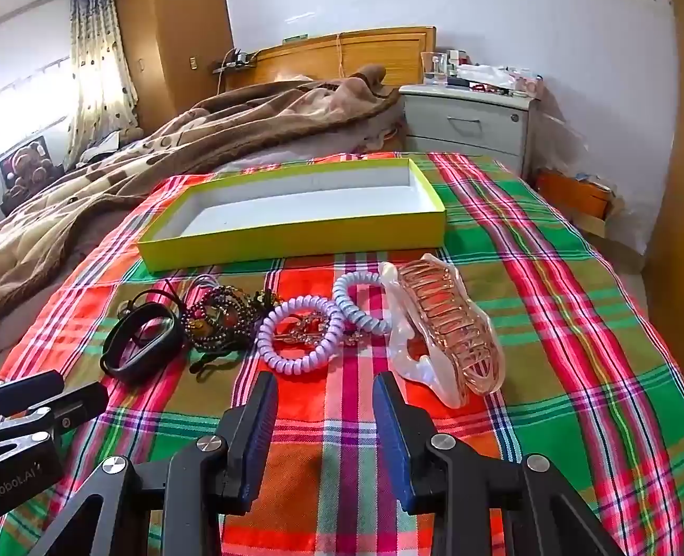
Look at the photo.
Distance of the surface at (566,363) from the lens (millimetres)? Approx. 161 mm
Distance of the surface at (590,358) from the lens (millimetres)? Approx. 158 mm
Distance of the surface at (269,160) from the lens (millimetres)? Approx. 677 mm
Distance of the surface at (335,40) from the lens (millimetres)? Approx. 1283 mm
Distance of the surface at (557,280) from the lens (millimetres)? Approx. 221 mm
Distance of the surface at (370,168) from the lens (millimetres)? Approx. 370 mm
